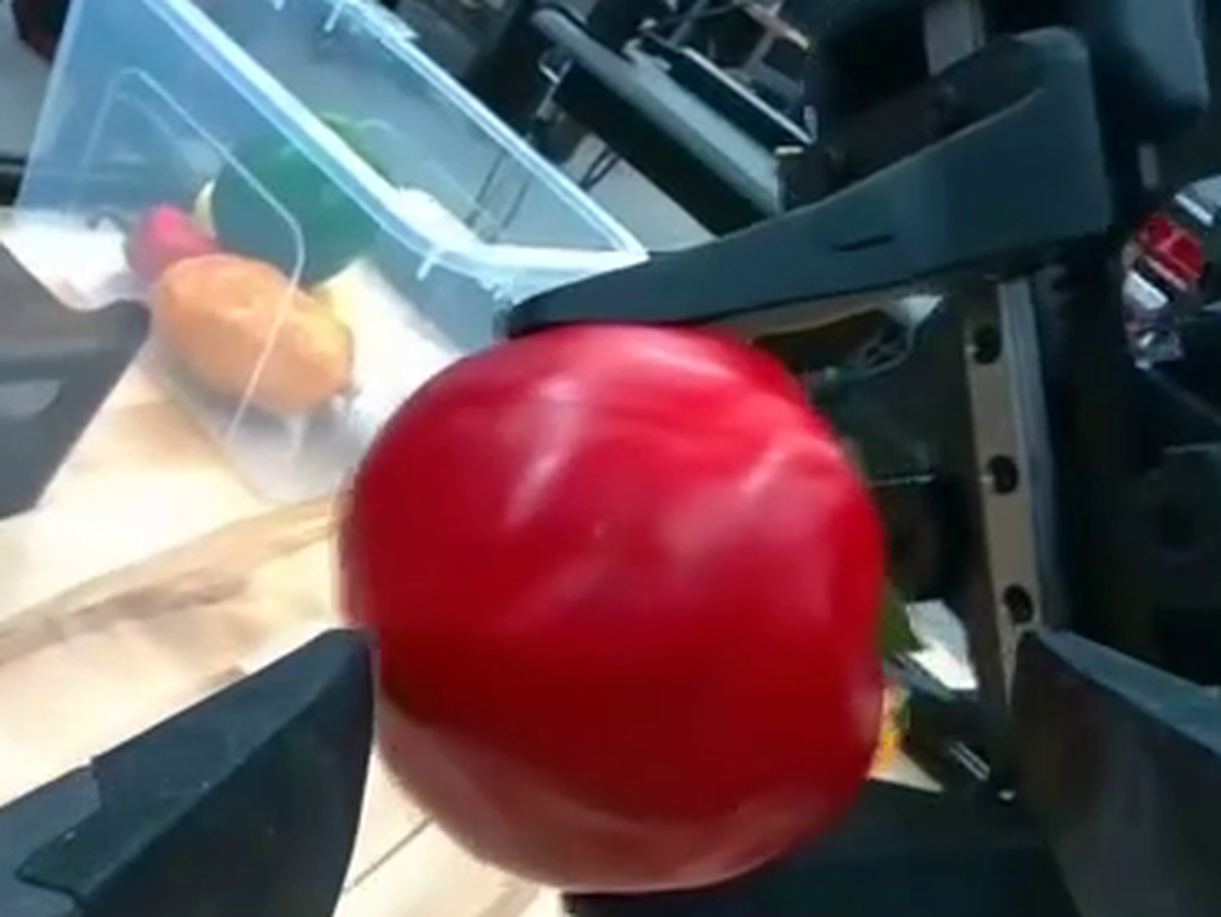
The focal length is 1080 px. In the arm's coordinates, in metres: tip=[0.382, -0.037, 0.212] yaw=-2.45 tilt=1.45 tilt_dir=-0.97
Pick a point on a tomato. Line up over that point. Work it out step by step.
Tomato: at (610, 627)
Going straight down, the gripper lands at: (700, 673)
Error right in the picture ≈ -0.014 m
Error up in the picture ≈ -0.006 m (measured parallel to the ground, though from here the point appears above the landing spot)
Picture right, in the arm's axes = (cos(yaw), sin(yaw)) = (cos(-2.45), sin(-2.45)) = (-0.770, -0.638)
Picture up, in the arm's axes = (-sin(yaw), cos(yaw)) = (0.638, -0.770)
Move = error right · picture right + error up · picture up = -0.014 · (-0.770, -0.638) + (-0.006) · (0.638, -0.770) = (0.007, 0.014) m
Target = tip + move = (0.382, -0.037) + (0.007, 0.014) = (0.389, -0.023) m
Length of the move = √(0.007² + 0.014²) = 0.016 m
Lined up to begin with (within 0.02 m)? 0.016 < 0.02, so yes
